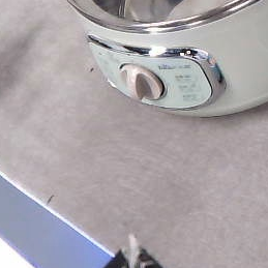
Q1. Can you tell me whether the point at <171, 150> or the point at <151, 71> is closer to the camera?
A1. point at <151, 71>

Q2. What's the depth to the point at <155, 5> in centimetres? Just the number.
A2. 48.1

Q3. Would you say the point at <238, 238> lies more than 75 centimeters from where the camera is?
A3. No

